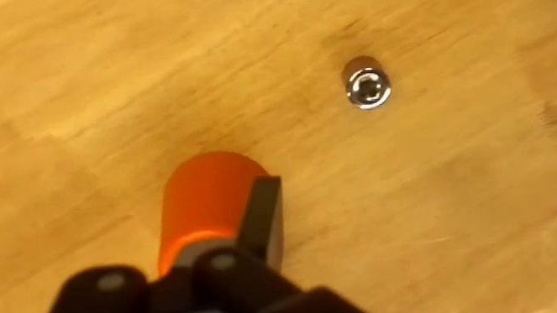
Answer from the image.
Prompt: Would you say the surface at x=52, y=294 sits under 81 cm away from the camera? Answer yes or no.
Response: yes

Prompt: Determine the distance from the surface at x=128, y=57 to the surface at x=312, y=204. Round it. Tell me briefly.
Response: The distance of the surface at x=128, y=57 from the surface at x=312, y=204 is about 15 cm.

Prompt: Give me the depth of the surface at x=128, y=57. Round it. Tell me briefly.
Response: The surface at x=128, y=57 is at a depth of 39 cm.

